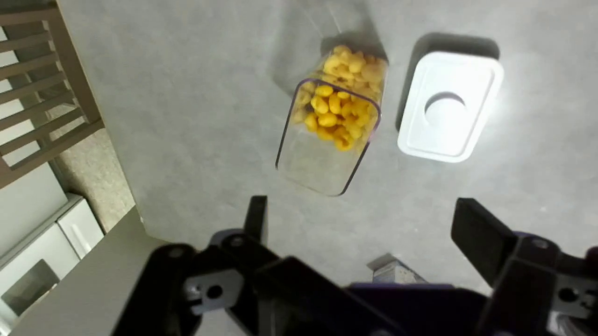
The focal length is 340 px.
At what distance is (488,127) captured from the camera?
0.51 meters

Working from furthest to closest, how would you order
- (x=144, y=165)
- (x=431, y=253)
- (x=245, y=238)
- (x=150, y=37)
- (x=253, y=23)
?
(x=144, y=165), (x=431, y=253), (x=150, y=37), (x=253, y=23), (x=245, y=238)

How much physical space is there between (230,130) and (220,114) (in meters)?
0.04

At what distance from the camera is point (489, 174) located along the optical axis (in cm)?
55.7

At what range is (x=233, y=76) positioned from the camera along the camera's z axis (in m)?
0.59

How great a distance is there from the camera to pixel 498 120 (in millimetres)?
501

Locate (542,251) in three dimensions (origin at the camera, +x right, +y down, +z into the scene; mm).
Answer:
(78, 27, 111)

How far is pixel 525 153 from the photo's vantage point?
0.52m

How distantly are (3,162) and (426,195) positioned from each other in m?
1.04

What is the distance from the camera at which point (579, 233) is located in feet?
1.88

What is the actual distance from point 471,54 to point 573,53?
114mm

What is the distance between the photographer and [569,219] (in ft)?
1.84

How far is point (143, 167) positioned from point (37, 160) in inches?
16.54

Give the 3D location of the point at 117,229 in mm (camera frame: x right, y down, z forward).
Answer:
(-578, 190, 1085)

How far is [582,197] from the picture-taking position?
532 millimetres

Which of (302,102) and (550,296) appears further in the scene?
(302,102)

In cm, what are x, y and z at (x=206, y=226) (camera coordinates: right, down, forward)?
(-24.4, 14.6, 88.4)

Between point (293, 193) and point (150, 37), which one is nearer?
point (150, 37)

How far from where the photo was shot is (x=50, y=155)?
102.1 centimetres

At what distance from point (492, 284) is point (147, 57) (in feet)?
2.13

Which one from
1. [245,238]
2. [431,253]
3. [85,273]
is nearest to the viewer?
[245,238]

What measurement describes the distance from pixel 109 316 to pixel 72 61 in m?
0.75
